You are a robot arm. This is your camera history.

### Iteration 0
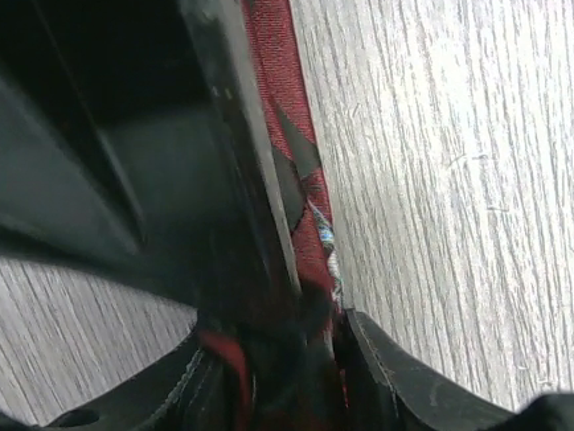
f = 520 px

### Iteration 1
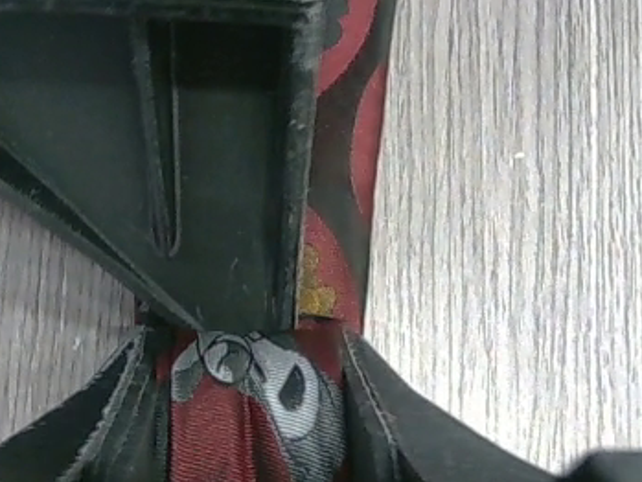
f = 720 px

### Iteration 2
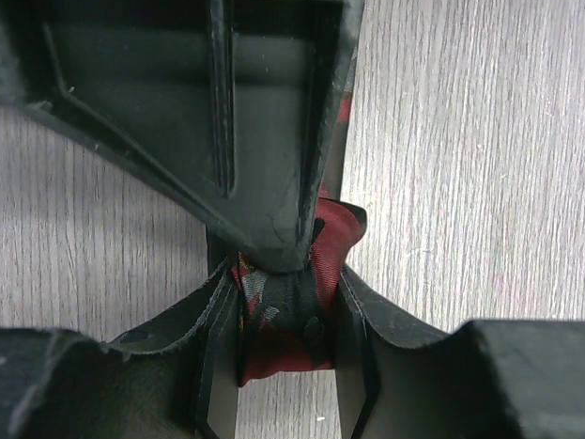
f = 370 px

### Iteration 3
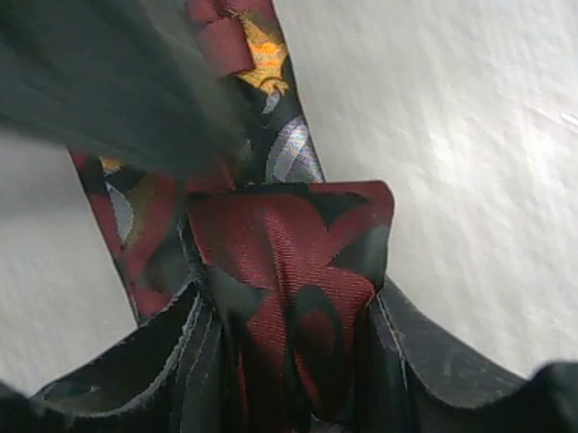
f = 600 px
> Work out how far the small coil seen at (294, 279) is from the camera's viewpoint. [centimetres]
11.4 cm.
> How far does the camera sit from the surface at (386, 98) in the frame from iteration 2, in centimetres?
16.0 cm.
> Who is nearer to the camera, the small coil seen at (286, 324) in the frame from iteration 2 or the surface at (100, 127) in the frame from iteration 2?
The surface at (100, 127) in the frame from iteration 2.
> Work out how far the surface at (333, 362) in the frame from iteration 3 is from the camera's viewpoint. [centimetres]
11.5 cm.
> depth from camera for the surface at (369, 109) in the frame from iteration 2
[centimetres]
16.0 cm.
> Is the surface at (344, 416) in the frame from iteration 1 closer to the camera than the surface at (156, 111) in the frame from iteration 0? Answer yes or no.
No.
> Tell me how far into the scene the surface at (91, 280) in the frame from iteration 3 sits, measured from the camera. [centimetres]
16.9 cm.
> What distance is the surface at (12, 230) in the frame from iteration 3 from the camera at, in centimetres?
17.0 cm.
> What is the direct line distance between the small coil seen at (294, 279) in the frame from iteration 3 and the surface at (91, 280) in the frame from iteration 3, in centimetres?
7.9 cm.
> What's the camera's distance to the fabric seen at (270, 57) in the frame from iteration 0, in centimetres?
13.0 cm.
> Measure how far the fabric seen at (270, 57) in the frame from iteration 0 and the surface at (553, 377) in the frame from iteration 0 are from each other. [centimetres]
12.3 cm.
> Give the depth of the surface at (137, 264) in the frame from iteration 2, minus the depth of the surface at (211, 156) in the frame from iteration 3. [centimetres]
3.1 cm.
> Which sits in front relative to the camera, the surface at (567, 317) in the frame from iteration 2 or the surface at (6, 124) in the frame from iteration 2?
The surface at (6, 124) in the frame from iteration 2.
